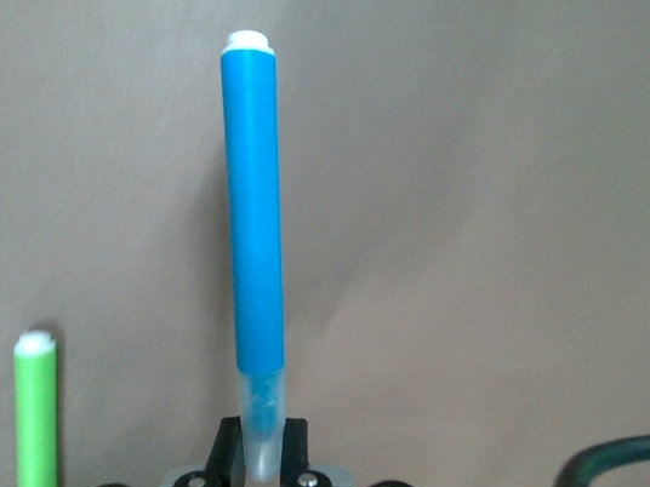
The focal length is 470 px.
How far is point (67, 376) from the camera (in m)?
0.20
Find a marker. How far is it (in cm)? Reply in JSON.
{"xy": [254, 247], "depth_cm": 12.2}
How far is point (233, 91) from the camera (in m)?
0.12
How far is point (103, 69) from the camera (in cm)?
19.1
